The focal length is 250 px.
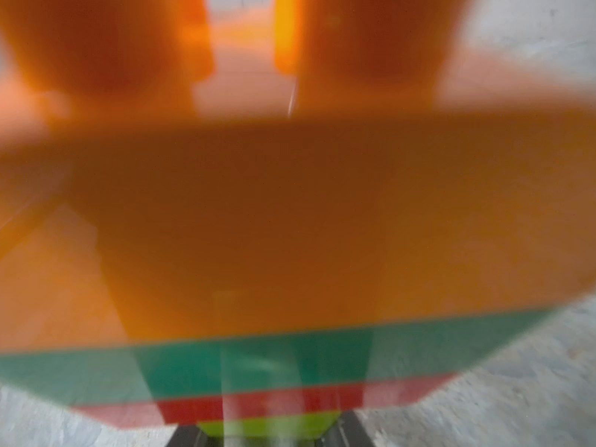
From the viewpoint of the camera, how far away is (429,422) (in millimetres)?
96

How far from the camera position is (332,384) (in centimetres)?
6.4

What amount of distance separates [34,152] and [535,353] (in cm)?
16.5

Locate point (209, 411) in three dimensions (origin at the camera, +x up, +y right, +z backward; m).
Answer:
(-0.049, -0.025, -0.065)

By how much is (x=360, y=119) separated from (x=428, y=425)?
0.11 meters

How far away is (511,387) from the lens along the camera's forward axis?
102 millimetres

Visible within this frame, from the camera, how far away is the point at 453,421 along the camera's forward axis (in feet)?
0.31

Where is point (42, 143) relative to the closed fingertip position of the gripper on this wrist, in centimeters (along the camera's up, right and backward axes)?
(6.7, -2.8, 5.8)

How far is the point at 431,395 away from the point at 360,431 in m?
0.05

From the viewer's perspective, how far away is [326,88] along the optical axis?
33mm

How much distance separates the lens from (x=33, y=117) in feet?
0.11

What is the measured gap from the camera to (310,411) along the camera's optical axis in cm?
6.4

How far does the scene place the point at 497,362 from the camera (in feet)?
0.35

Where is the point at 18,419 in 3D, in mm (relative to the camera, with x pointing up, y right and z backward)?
(-96, -147, -109)

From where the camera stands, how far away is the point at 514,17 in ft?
1.02

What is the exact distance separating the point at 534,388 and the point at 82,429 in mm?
193

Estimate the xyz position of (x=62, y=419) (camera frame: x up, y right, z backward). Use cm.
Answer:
(-9.2, -11.9, -10.8)

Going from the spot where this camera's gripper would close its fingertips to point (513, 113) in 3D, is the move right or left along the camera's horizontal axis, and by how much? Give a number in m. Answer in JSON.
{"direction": "right", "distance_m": 0.044}

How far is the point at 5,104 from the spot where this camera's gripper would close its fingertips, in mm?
99
